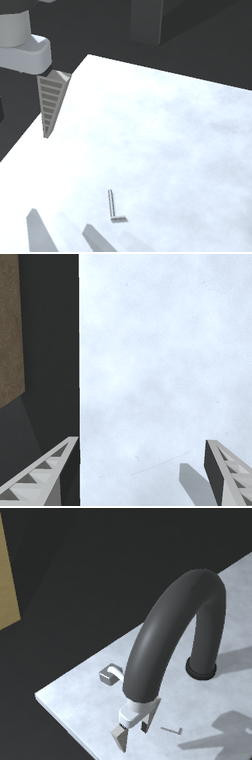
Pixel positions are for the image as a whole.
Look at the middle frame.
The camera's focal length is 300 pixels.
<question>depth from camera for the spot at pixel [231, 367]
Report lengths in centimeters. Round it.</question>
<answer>Depth: 23 cm.</answer>
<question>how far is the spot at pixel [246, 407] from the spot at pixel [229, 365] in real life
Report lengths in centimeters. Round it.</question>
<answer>4 cm</answer>
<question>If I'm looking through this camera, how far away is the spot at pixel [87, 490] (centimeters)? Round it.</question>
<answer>Its depth is about 27 cm.</answer>
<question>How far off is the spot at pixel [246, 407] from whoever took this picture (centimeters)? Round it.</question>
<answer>The spot at pixel [246, 407] sits about 24 cm away.</answer>
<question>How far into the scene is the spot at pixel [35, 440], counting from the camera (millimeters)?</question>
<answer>Around 989 mm.</answer>
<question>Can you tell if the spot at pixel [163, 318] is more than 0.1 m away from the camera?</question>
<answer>yes</answer>
